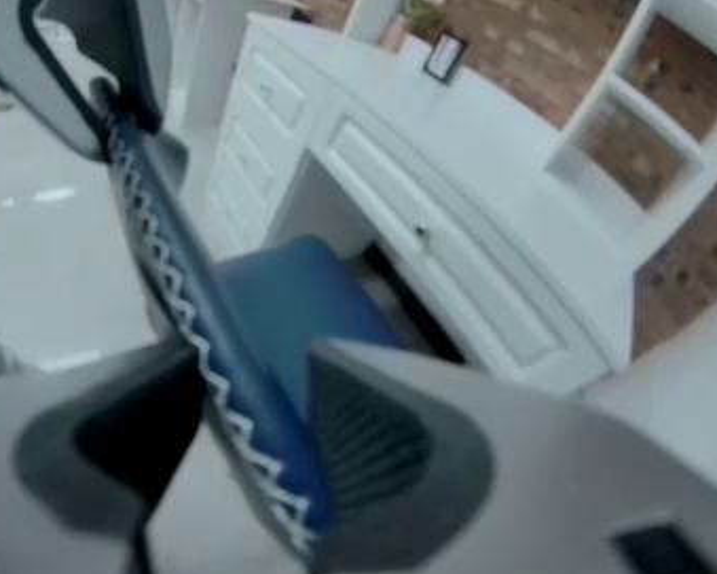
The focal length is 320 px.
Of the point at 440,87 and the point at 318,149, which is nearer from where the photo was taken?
the point at 318,149

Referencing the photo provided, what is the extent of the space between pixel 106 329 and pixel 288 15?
1.54 meters

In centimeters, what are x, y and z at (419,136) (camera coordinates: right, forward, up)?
(10.8, 47.8, 23.0)

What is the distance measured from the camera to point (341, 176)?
57.5cm

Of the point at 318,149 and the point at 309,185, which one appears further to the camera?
the point at 309,185

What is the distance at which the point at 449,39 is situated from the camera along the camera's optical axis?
821 millimetres

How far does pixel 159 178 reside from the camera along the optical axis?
0.10 m

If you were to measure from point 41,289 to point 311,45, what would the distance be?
3.349 ft

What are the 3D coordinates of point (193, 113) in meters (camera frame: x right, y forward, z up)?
(-0.798, 1.252, 0.849)

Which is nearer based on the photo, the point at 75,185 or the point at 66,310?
the point at 66,310

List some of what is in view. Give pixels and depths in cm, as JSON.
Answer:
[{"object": "backrest", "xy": [199, 314], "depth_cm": 9.9}]

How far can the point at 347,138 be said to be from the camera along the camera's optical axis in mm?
540

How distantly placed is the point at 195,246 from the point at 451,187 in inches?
16.58

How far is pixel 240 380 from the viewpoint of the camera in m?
0.10

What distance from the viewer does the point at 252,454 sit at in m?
0.10

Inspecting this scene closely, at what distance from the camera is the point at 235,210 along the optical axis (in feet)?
2.96

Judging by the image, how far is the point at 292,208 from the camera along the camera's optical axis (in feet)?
2.54

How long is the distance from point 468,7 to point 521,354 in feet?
3.45
